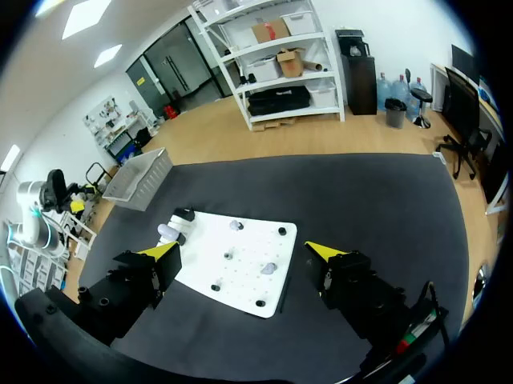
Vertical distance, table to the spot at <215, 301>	0 in
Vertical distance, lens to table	10 in
